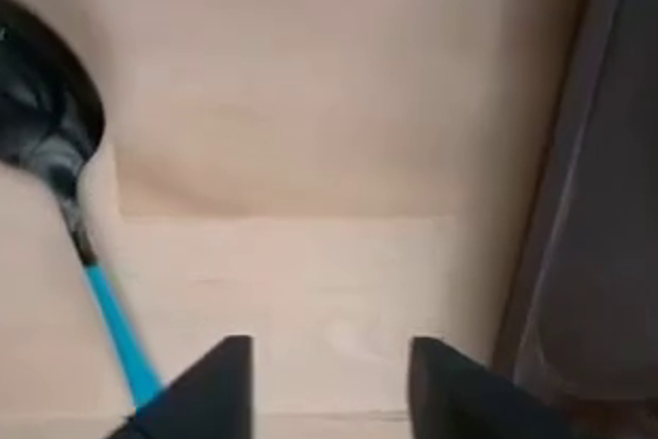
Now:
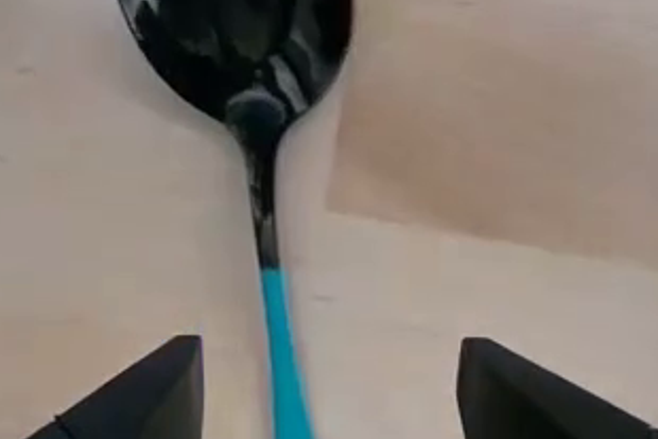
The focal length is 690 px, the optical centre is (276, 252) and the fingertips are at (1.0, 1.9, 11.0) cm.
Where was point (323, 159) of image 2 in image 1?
[111, 184]
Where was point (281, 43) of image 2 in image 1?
[58, 126]
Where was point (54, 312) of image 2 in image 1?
out of view
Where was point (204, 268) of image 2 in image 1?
[44, 272]
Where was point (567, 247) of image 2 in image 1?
[291, 213]
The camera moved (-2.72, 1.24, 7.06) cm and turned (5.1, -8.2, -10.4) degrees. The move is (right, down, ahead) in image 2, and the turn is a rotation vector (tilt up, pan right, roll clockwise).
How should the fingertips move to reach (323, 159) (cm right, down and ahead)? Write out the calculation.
Same point in image 1: (111, 184)
Lens distortion: small
With the camera's turn undone = (111, 184) rotated by (-5.1, 8.2, 10.4) degrees = (222, 227)
Parallax in x = 222 - 323 = -101 px
Pixels from centre = 222 - 276 = -54 px
Depth = (focal length × move right - pixels from centre × move ahead) / parallax = (690 × (-2.72) - (-54) × 7.06) / (-101) = (-1876.8 - (-381.24)) / (-101) = -1495.56 / (-101) = 14.8 cm
Right of the camera = (x - centre x) × depth / focal length = (323 - 276) × 14.8 / 690 = 1.0 cm
Down from the camera = (y - centre y) × depth / focal length = (159 - 252) × 14.8 / 690 = -2.0 cm
Offset = (right, down, depth) - fingertips = (1.0, -2.0, 14.8) - (1.0, 1.9, 11.0) = (0.0, -3.9, 3.8) cm
Between the fingers? no
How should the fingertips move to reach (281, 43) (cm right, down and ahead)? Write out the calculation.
Same point in image 1: (58, 126)
Lens distortion: small
With the camera's turn undone = (58, 126) rotated by (-5.1, 8.2, 10.4) degrees = (184, 165)
Parallax in y = 165 - 43 = 122 px
Pixels from centre = 165 - 252 = -87 px
Depth = (focal length × move down - pixels from centre × move ahead) / parallax = (690 × 1.24 - (-87) × 7.06) / 122 = (855.6 - (-614.22)) / 122 = 1469.82 / 122 = 12.0 cm
Right of the camera = (x - centre x) × depth / focal length = (281 - 276) × 12.0 / 690 = 0.1 cm
Down from the camera = (y - centre y) × depth / focal length = (43 - 252) × 12.0 / 690 = -3.6 cm
Offset = (right, down, depth) - fingertips = (0.1, -3.6, 12.0) - (1.0, 1.9, 11.0) = (-0.9, -5.5, 1.0) cm
Between the fingers? no
